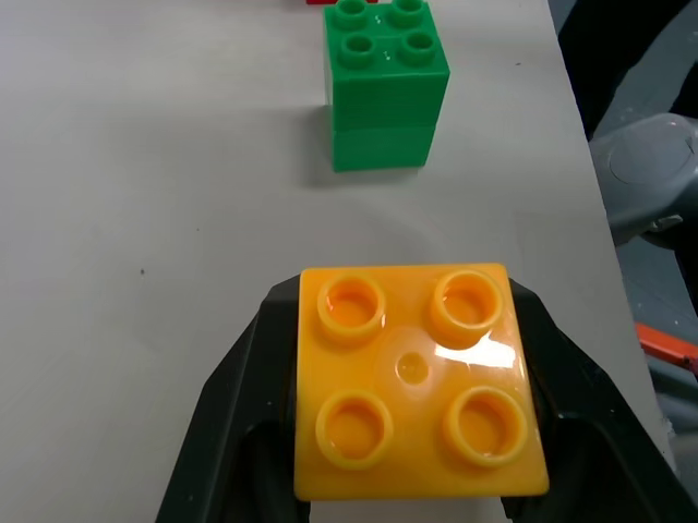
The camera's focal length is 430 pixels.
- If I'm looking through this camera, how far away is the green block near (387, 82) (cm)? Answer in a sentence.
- Measured from the camera, the green block near (387, 82) is 11.4 centimeters away.
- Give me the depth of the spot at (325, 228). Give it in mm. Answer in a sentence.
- Seen from the camera, the spot at (325, 228) lies at a depth of 130 millimeters.
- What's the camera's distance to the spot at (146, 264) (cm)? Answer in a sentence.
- The spot at (146, 264) sits 12.3 centimeters from the camera.
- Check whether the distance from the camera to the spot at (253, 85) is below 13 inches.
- Yes
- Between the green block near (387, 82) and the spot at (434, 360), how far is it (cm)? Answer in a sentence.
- A straight line from the spot at (434, 360) to the green block near (387, 82) would be 8.0 centimeters long.
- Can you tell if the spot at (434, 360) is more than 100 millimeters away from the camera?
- No
